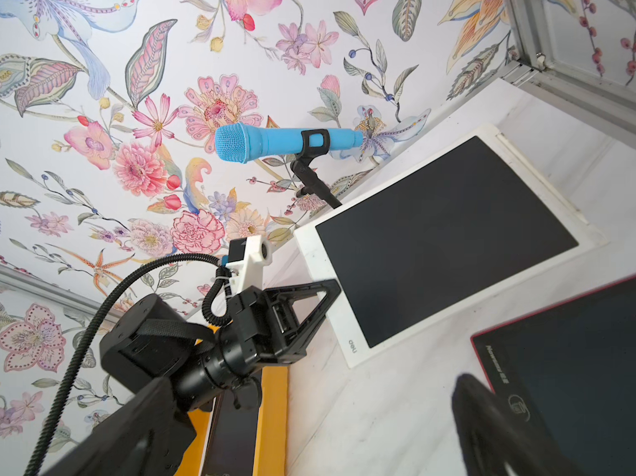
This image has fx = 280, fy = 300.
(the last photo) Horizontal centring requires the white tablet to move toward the left.
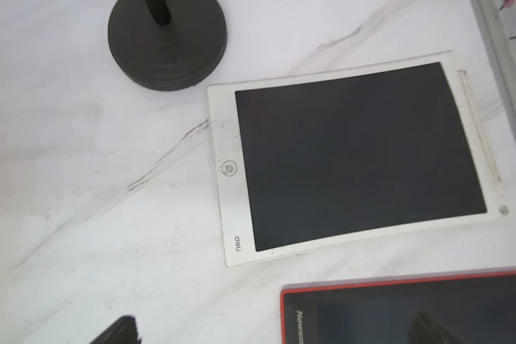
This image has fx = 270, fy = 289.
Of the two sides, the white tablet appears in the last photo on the right.
